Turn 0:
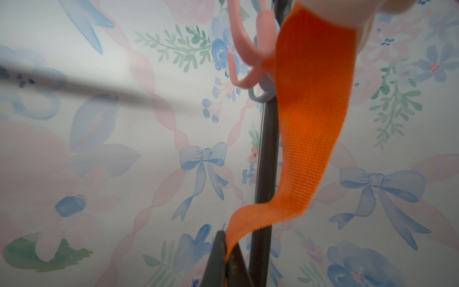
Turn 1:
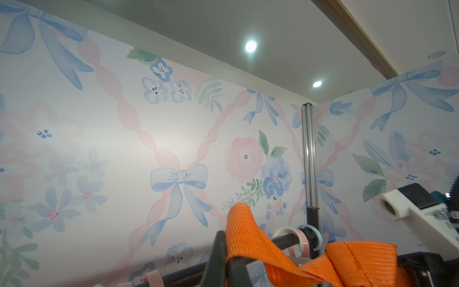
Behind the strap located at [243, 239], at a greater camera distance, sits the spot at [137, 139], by 26.9 centimeters.
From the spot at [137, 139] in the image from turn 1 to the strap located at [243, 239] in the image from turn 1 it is 34.1 centimeters.
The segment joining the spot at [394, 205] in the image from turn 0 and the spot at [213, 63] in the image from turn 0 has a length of 50.1 centimeters.
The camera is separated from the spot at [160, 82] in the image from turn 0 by 29.4 centimeters.
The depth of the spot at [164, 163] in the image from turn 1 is 37.5 centimeters.
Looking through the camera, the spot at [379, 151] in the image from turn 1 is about 49.1 centimeters away.
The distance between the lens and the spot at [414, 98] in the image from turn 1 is 43.5 centimeters.
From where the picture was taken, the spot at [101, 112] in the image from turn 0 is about 23.6 centimeters away.
